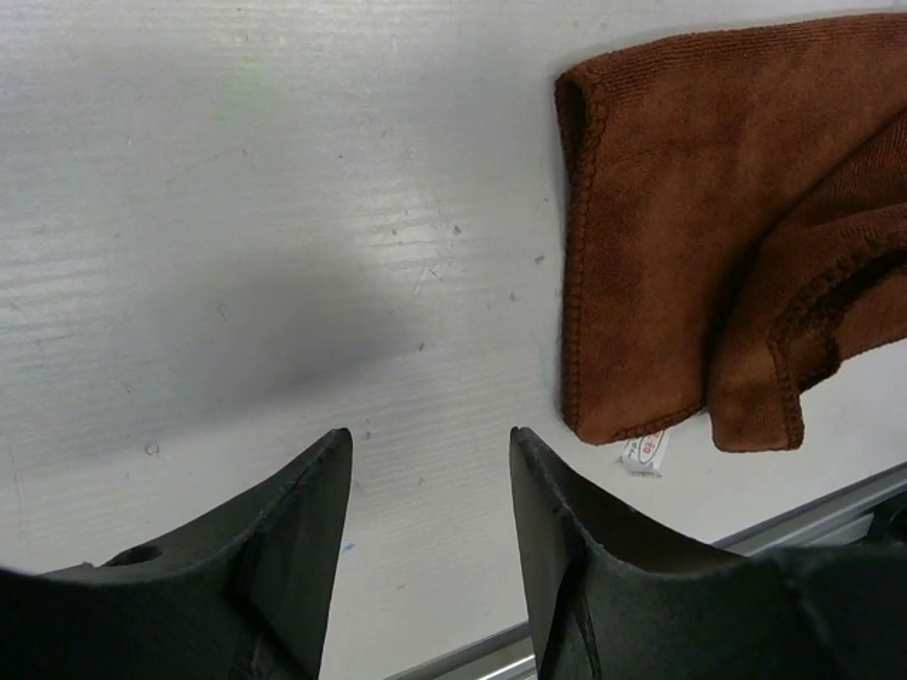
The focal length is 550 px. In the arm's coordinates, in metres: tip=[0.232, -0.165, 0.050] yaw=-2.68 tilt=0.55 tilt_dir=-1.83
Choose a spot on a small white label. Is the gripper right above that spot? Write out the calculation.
Small white label: pixel (644, 452)
Spot straight below the gripper: (389, 369)
Gap right in the image ~ 0.119 m
Gap up in the image ~ -0.067 m
Image right, in the arm's axes = (cos(yaw), sin(yaw)) = (cos(-2.68), sin(-2.68)) = (-0.895, -0.445)
Image up, in the arm's axes = (-sin(yaw), cos(yaw)) = (0.445, -0.895)
Move = gap right * image right + gap up * image up = 0.119 * (-0.895, -0.445) + (-0.067) * (0.445, -0.895) = (-0.136, 0.007) m
New position = tip + move = (0.232, -0.165) + (-0.136, 0.007) = (0.096, -0.158) m
Length of the move = sqrt((-0.136)**2 + 0.007**2) = 0.136 m
Lined up (within 0.02 m)? 0.136 >= 0.02, so no
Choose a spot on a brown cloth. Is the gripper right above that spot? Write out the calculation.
Brown cloth: pixel (734, 156)
Spot straight below the gripper: (389, 369)
Gap right in the image ~ 0.130 m
Gap up in the image ~ 0.064 m
Image right, in the arm's axes = (cos(yaw), sin(yaw)) = (cos(-2.68), sin(-2.68)) = (-0.895, -0.445)
Image up, in the arm's axes = (-sin(yaw), cos(yaw)) = (0.445, -0.895)
Move = gap right * image right + gap up * image up = 0.130 * (-0.895, -0.445) + 0.064 * (0.445, -0.895) = (-0.088, -0.115) m
New position = tip + move = (0.232, -0.165) + (-0.088, -0.115) = (0.144, -0.280) m
Length of the move = sqrt((-0.088)**2 + (-0.115)**2) = 0.145 m
Lined up (within 0.02 m)? 0.145 >= 0.02, so no
